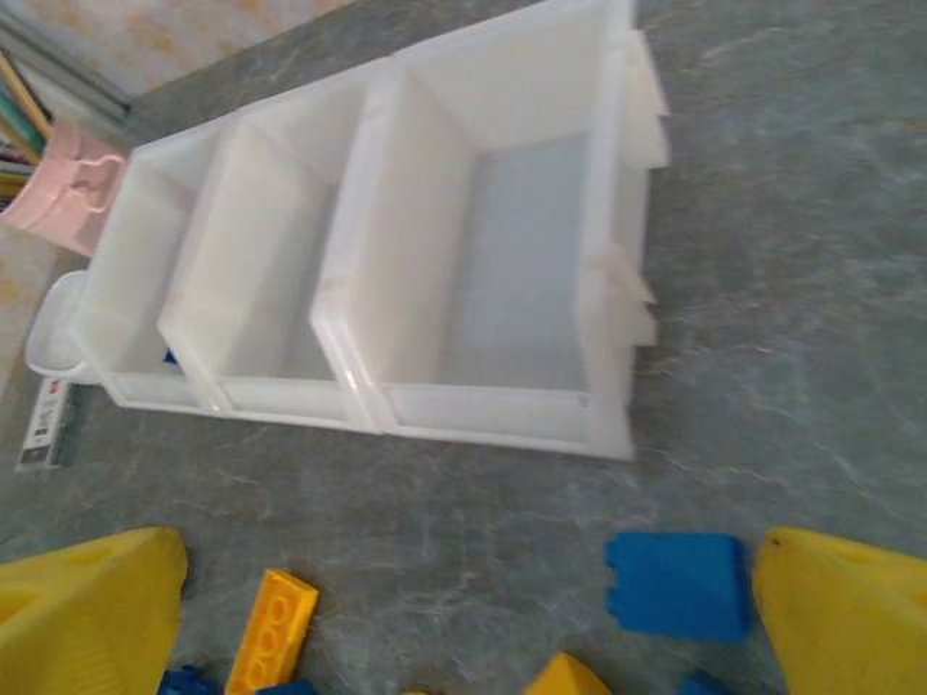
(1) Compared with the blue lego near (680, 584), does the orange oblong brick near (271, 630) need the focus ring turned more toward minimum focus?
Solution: No
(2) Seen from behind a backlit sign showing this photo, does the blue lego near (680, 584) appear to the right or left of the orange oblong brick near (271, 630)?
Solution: Left
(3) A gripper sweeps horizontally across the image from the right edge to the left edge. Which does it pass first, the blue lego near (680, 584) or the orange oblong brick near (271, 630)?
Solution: The blue lego
